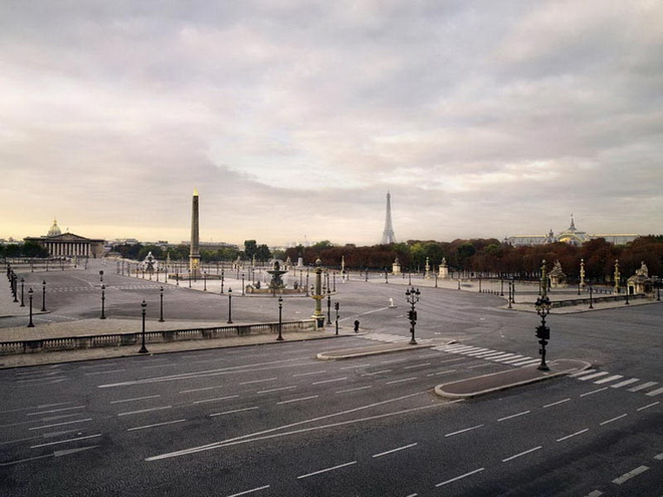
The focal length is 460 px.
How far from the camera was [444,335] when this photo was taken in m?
42.4

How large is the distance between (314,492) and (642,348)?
34123 millimetres

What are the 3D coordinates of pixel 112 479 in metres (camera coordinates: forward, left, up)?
(14.30, 6.80, -7.15)

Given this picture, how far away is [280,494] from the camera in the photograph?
1343cm

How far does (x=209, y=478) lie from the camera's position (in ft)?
47.3

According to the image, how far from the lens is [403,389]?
24.4m

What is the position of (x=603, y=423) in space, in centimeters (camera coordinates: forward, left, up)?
(1933, -1138, -732)

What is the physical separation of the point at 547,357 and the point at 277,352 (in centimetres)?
1943

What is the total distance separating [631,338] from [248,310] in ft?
139

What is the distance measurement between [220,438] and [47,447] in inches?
239

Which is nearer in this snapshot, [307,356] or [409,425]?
[409,425]

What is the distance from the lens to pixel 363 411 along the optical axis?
68.1 feet

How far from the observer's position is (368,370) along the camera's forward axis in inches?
1121

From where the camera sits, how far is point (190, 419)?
64.2 ft

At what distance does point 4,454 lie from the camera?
52.4 ft

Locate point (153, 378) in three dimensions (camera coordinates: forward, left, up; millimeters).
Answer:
(26594, 10271, -7464)

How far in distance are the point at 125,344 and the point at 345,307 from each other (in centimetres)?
3465

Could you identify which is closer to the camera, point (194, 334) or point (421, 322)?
point (194, 334)

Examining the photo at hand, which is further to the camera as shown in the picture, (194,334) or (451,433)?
(194,334)

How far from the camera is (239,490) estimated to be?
13.6m

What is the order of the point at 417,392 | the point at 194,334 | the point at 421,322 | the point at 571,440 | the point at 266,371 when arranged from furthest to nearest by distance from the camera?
the point at 421,322
the point at 194,334
the point at 266,371
the point at 417,392
the point at 571,440

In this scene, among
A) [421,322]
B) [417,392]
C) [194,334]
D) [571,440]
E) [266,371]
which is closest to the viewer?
[571,440]

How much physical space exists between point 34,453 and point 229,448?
6704mm
